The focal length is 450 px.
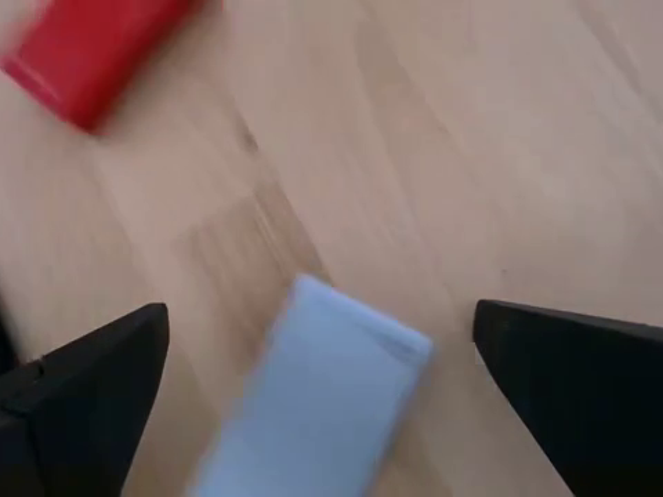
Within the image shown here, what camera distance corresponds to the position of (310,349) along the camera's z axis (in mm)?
106

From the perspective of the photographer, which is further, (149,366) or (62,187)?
(62,187)

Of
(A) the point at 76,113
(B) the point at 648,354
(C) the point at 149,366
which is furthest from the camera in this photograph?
(A) the point at 76,113

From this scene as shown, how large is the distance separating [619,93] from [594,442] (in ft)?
0.304

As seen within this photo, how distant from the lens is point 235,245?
0.420 feet

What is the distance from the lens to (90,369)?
71 mm

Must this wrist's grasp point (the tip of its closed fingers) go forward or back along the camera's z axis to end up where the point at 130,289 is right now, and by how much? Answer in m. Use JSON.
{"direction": "forward", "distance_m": 0.019}

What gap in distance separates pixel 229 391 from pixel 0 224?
0.305 feet

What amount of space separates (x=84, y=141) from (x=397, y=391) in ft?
0.391

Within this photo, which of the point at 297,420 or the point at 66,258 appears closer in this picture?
the point at 297,420

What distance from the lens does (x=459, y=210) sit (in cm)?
12.5

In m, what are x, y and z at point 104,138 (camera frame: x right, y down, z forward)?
(-0.072, -0.035, 0.136)

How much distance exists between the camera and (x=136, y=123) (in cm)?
13.6

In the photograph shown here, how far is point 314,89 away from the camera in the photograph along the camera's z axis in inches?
5.21

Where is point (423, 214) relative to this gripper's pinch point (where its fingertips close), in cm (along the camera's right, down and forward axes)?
(2.5, -2.7, 1.5)

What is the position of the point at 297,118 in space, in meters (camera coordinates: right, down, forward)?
(-0.010, -0.038, 0.132)

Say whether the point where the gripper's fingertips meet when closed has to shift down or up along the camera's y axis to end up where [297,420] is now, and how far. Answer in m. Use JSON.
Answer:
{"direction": "down", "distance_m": 0.021}

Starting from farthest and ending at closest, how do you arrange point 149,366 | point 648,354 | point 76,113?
1. point 76,113
2. point 149,366
3. point 648,354

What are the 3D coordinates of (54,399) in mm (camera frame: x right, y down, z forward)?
(-40, 22, 61)

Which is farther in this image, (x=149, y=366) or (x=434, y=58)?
(x=434, y=58)

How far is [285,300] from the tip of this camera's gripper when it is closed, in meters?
0.020

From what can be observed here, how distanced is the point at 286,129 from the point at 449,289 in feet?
0.210

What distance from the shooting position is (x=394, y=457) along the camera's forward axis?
0.385 ft

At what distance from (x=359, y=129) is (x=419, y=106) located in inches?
0.69

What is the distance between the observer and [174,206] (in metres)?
0.131

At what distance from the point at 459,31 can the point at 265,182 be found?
7.0cm

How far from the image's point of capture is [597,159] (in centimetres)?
12.4
